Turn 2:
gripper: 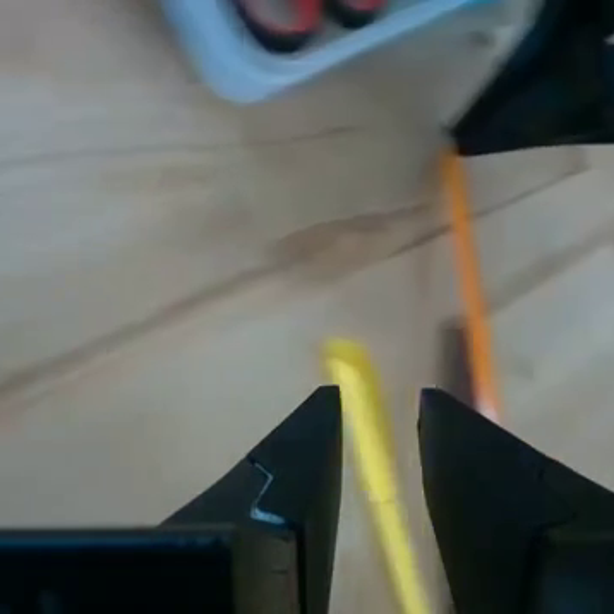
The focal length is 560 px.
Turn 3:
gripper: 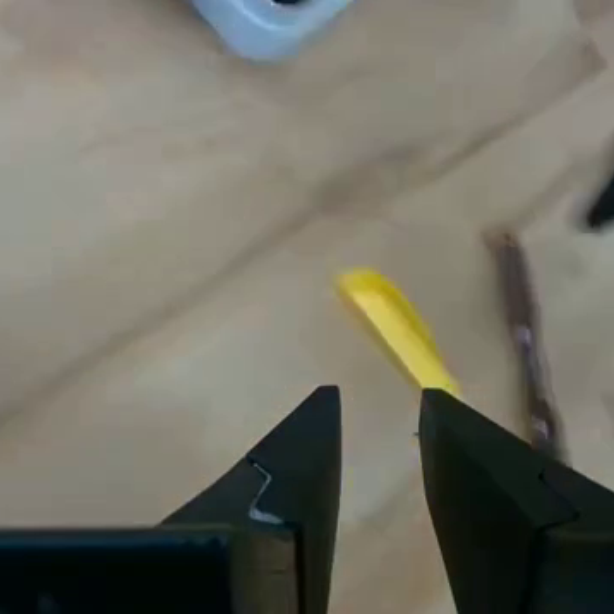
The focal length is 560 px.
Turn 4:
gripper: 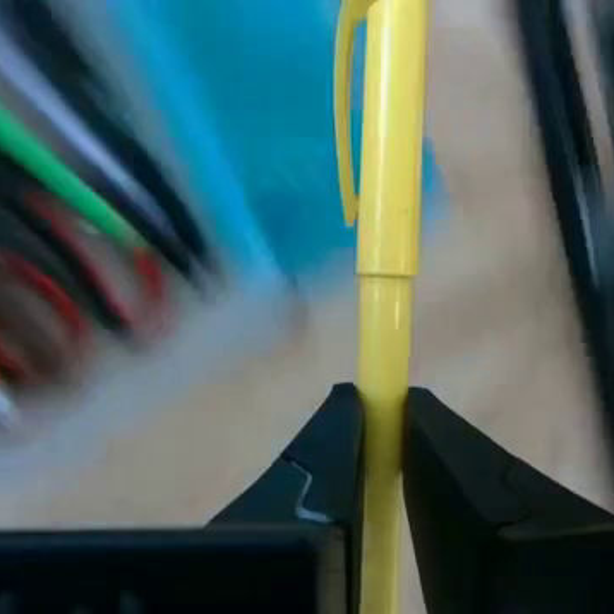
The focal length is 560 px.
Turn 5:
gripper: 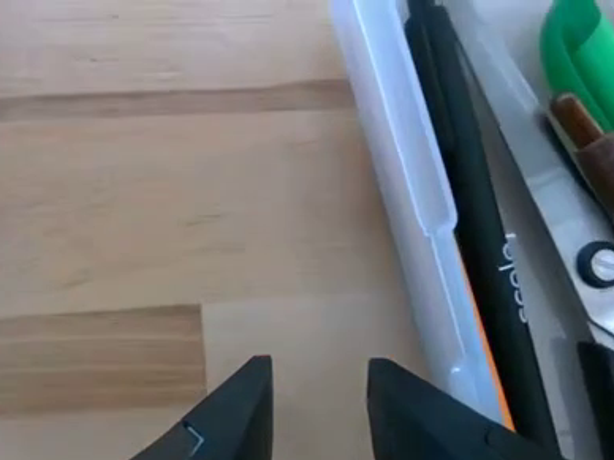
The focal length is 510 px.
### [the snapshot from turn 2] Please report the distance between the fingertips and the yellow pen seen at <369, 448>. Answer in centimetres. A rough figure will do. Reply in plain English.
It's 11 cm.

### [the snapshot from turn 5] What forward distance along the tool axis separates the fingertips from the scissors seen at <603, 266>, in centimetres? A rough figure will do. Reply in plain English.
About 1 cm along the axis.

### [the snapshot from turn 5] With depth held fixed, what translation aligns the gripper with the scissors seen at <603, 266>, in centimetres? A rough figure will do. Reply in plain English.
6 cm to the right and 2 cm up to line up with the scissors seen at <603, 266>.

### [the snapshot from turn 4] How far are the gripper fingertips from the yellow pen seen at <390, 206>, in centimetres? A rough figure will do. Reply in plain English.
Distance is 4 cm.

